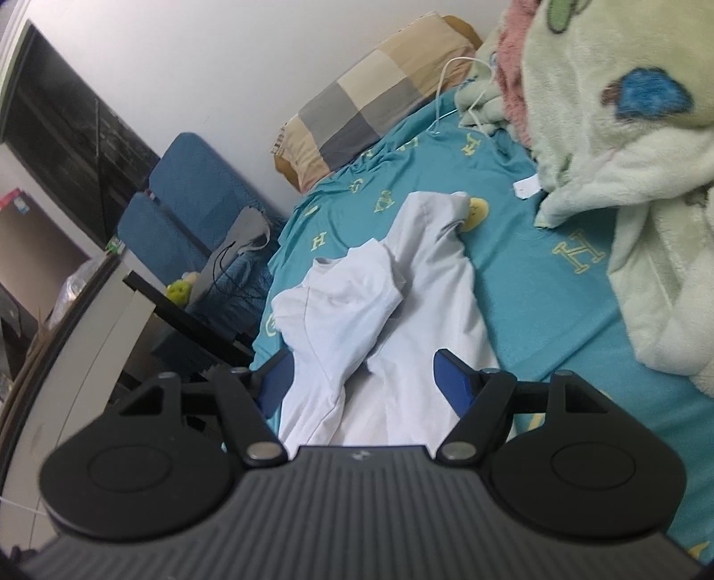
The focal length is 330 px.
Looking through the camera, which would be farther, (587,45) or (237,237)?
(237,237)

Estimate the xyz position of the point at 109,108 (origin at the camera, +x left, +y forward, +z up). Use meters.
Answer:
(1.207, 1.076, 0.807)

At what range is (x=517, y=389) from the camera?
85mm

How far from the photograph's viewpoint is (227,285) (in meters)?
1.108

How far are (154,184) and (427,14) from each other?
4.385 ft

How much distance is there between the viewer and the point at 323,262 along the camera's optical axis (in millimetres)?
605

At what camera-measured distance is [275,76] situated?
1.045 meters

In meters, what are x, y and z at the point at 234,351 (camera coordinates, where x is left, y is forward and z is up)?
(0.413, 0.993, -0.240)

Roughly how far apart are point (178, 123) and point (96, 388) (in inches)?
44.12

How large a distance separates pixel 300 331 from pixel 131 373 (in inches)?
50.95

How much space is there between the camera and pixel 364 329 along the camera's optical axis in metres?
0.359

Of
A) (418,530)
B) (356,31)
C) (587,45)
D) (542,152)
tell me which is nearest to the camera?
(418,530)

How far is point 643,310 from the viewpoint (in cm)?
18.1

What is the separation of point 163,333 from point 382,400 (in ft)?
4.332

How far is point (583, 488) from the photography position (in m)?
0.039

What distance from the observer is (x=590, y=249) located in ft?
0.907

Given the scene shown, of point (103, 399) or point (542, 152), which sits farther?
point (103, 399)

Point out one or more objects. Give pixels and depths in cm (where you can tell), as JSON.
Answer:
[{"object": "checked pillow", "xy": [371, 102], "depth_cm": 86.7}, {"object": "shirt", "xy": [402, 321], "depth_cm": 33.2}, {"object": "white cable", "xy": [439, 89]}]
